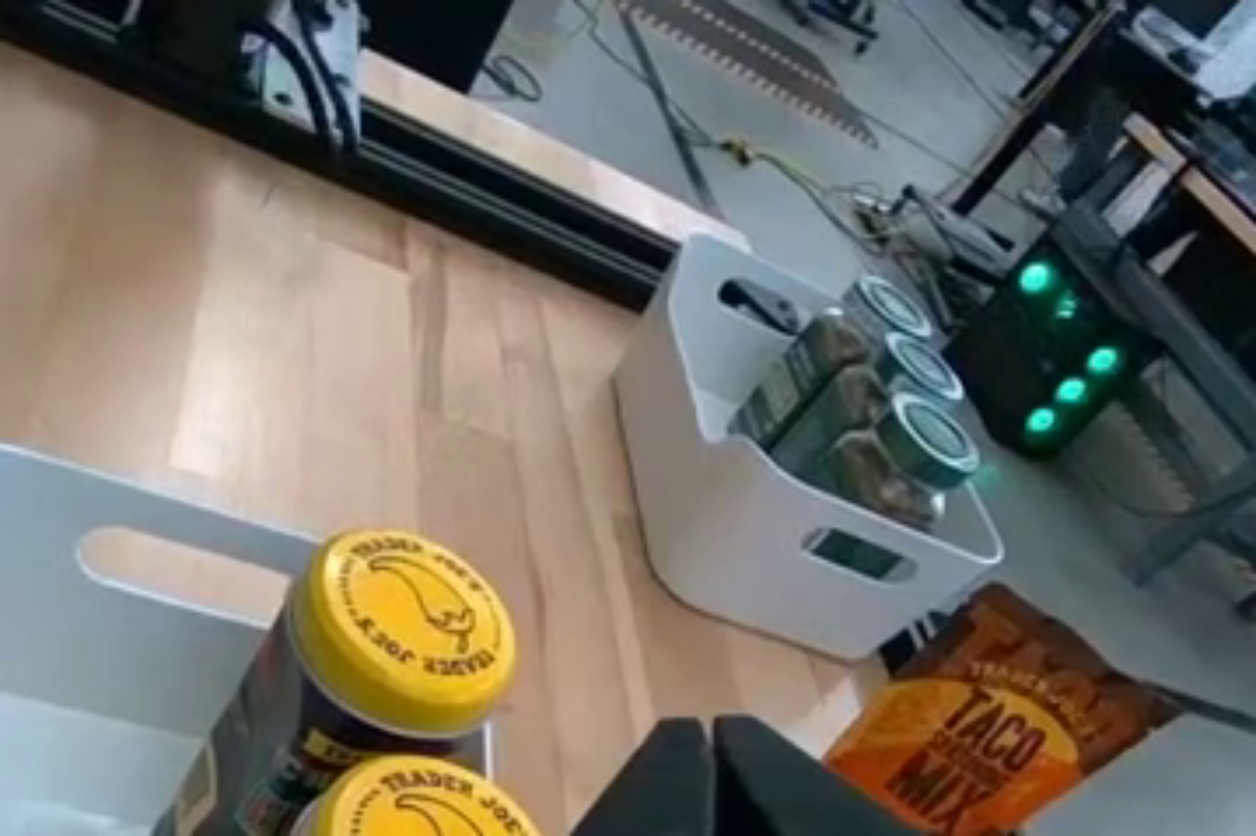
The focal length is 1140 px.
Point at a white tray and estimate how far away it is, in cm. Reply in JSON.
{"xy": [736, 519], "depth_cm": 46.1}
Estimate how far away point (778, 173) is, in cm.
407.2
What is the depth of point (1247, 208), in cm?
327.5
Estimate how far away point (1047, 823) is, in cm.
216.0
